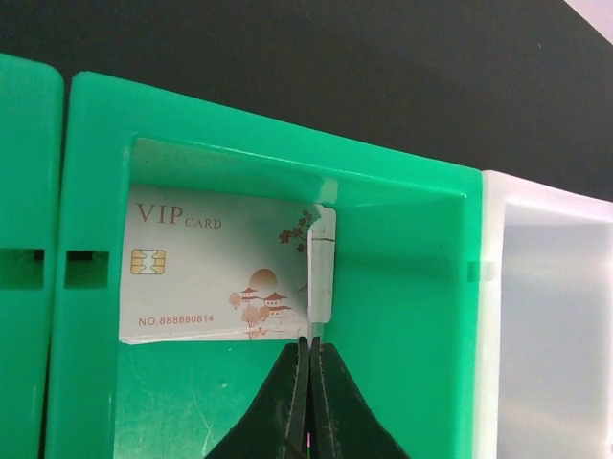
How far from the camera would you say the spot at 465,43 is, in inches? Approximately 9.7 inches
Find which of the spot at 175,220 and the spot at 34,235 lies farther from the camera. The spot at 175,220
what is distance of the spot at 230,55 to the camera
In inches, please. Approximately 6.3 inches
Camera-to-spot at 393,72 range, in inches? Approximately 8.3 inches
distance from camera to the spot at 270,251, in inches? Approximately 6.2 inches
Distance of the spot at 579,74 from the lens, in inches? Approximately 13.1 inches
